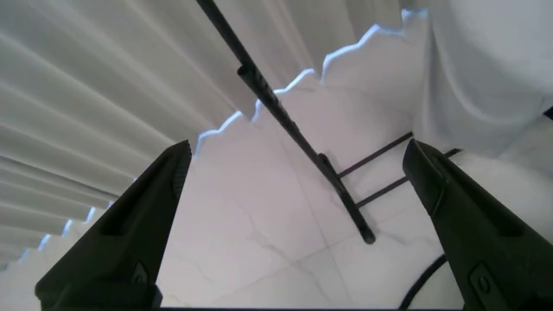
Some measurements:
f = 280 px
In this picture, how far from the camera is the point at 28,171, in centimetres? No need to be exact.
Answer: Close to 127 centimetres.
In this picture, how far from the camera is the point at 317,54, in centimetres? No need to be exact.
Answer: Close to 134 centimetres.
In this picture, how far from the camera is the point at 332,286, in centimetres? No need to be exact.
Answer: Close to 97 centimetres.
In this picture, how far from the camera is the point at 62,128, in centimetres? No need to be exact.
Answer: Close to 118 centimetres.
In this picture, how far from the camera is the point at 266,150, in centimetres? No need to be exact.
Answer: Close to 134 centimetres.
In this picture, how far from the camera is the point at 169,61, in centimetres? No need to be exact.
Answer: Close to 113 centimetres.
